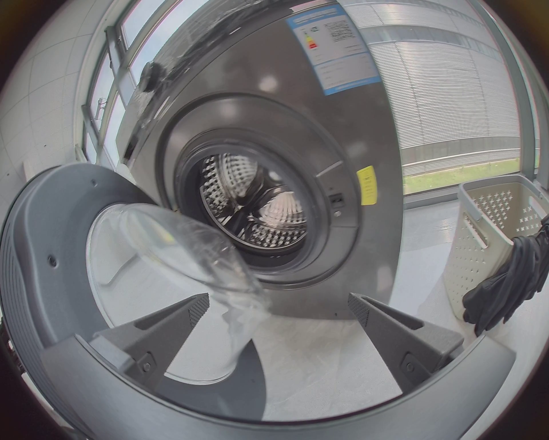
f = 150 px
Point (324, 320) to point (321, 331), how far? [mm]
They're about 43 mm apart.
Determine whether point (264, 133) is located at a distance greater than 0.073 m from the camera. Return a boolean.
true
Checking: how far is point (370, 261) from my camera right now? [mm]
It's about 245 mm away.
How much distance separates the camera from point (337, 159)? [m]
The depth is 0.170 m.
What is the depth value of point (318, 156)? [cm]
17.7 cm, roughly.
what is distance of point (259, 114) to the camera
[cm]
Approximately 16.4 cm.
